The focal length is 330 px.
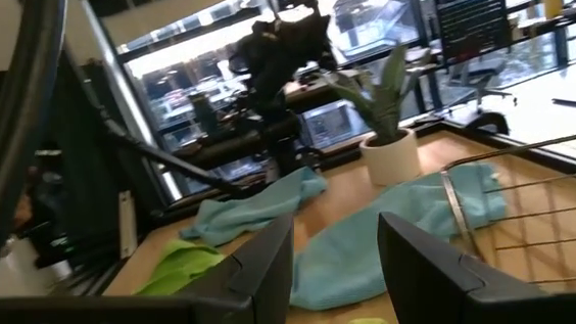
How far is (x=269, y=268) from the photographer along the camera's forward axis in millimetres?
67

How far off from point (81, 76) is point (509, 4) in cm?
255.2

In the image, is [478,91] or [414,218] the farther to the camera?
[478,91]

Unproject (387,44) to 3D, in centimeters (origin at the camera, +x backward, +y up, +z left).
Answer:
(-375.1, 134.5, -114.6)

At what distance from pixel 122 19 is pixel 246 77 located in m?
3.029

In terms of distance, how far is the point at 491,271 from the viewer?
2.51 inches

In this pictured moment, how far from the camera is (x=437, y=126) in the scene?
0.742 m

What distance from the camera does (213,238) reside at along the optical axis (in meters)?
0.586

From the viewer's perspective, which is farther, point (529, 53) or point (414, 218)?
point (529, 53)

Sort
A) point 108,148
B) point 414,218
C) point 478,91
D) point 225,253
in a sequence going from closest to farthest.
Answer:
point 414,218
point 225,253
point 108,148
point 478,91

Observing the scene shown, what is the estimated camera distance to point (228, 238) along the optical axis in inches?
22.86

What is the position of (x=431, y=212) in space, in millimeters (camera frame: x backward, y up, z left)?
(-403, -63, -180)

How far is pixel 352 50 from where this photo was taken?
3.806 meters

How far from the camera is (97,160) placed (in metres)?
0.780

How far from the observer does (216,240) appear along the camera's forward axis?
582 mm

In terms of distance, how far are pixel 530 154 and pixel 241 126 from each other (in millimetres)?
653

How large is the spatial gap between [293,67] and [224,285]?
634 millimetres

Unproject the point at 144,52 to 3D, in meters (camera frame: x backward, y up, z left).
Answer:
(-3.210, 1.027, 1.344)

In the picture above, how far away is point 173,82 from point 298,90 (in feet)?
8.095

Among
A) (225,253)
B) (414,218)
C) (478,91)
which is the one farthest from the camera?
(478,91)

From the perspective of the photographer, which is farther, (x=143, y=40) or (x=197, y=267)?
(x=143, y=40)

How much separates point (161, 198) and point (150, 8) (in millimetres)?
2870

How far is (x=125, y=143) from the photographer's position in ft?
2.502
